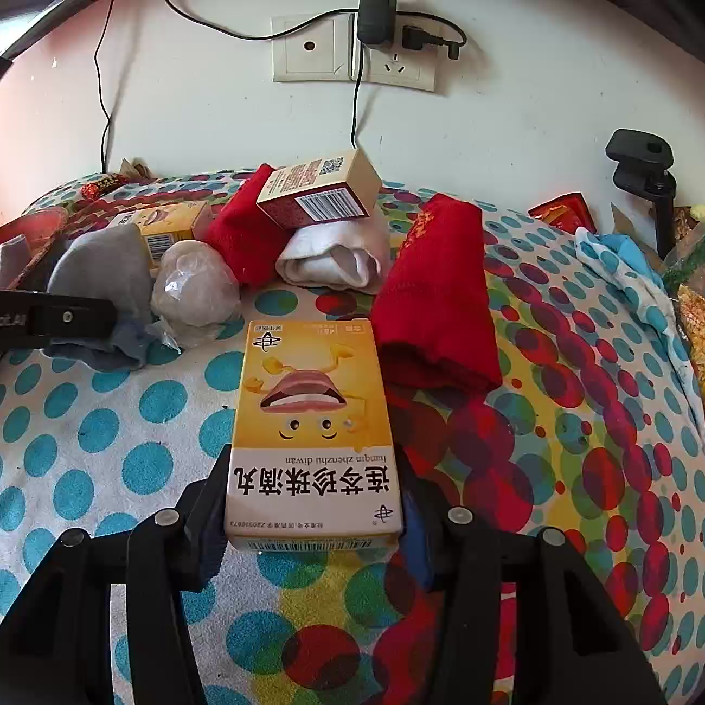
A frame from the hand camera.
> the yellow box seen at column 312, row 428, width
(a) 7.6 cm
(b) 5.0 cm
(b)
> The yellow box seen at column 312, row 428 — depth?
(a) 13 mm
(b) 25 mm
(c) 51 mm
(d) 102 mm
(d)
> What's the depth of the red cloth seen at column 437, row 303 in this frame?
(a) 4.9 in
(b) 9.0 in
(a)
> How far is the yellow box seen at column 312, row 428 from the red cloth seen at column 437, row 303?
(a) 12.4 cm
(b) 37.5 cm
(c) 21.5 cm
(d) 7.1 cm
(d)
